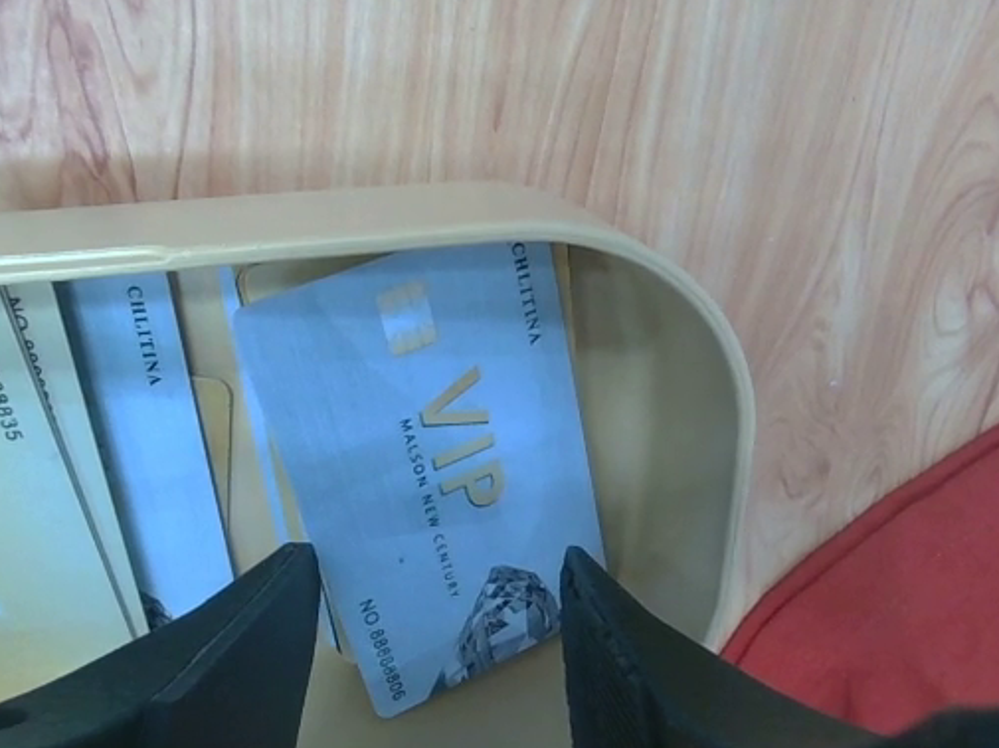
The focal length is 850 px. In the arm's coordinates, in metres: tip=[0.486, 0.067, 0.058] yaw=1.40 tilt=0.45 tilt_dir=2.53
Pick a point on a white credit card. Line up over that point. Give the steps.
White credit card: pixel (406, 359)
Where the gripper would land: (429, 557)
Gap right in the picture ≈ -0.003 m
Gap up in the picture ≈ 0.036 m
Picture right, in the arm's axes = (cos(yaw), sin(yaw)) = (cos(1.40), sin(1.40)) = (0.170, 0.985)
Picture up, in the arm's axes = (-sin(yaw), cos(yaw)) = (-0.985, 0.170)
Move = gap right · picture right + gap up · picture up = -0.003 · (0.170, 0.985) + 0.036 · (-0.985, 0.170) = (-0.036, 0.003) m
New position = tip + move = (0.486, 0.067) + (-0.036, 0.003) = (0.450, 0.070) m
Distance to move = √((-0.036)² + 0.003²) = 0.036 m
Already lined up (within 0.02 m)? 0.036 ≥ 0.02, so no
